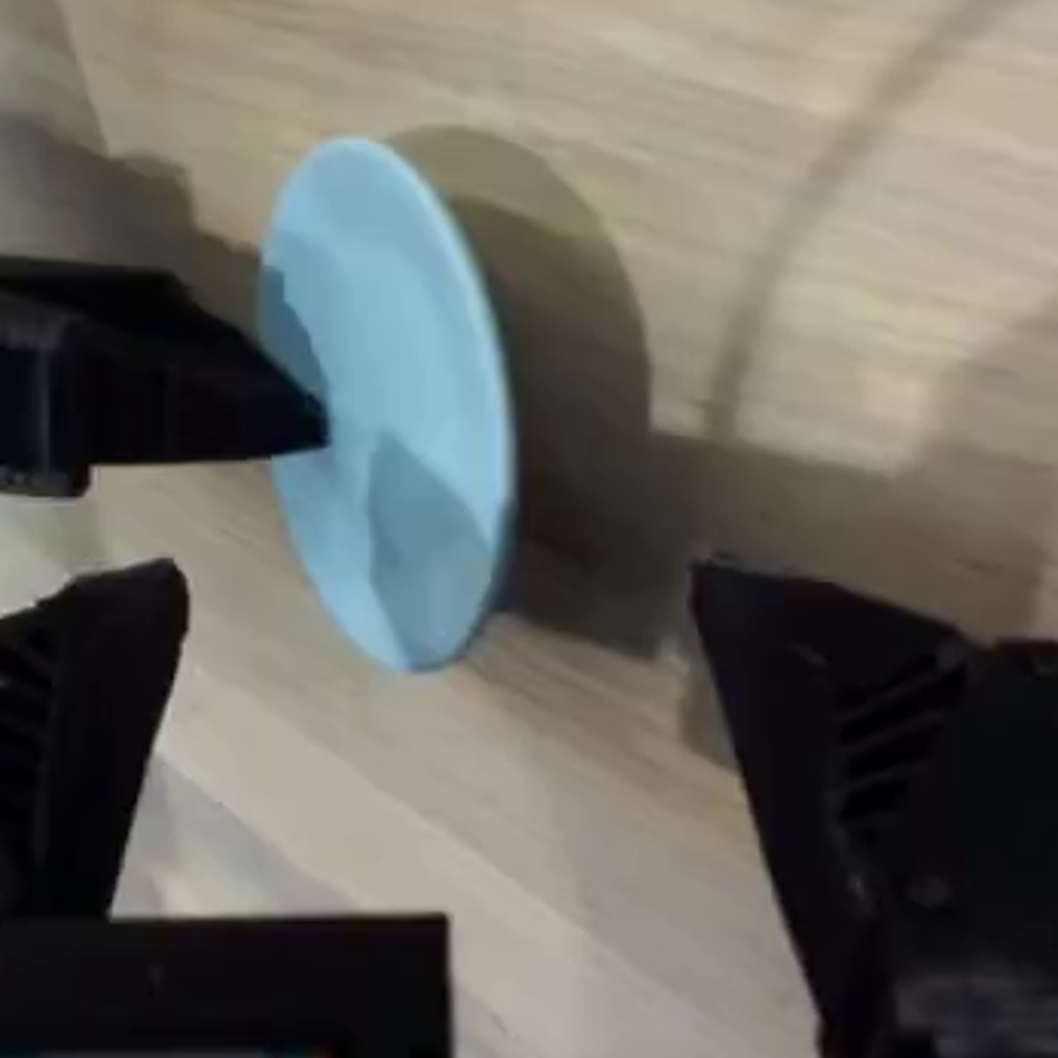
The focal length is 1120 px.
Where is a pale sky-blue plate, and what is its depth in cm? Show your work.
Location: (379, 327)
Edges: (364, 141), (414, 670)
Size in pixels = sqrt((414 - 364)**2 + (670 - 141)**2) = 531 px
Actual size ~ 11.0 cm
Depth = focal length * actual size / size in pixels = 1120 * 11.0 / 531 = 23.2 cm
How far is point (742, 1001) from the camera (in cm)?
26.0
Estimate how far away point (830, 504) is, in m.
0.218
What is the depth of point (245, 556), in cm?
31.8
